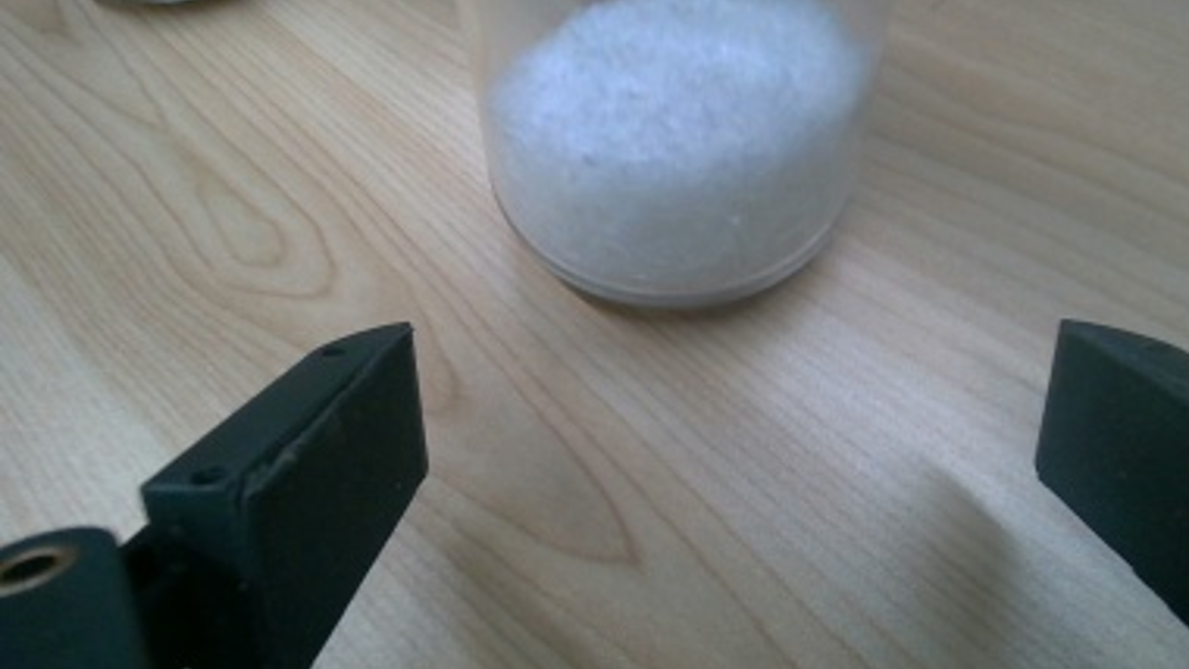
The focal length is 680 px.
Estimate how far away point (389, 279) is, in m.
0.154
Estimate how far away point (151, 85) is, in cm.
19.0
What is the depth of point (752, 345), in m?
0.146
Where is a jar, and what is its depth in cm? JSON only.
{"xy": [680, 42], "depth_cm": 11.2}
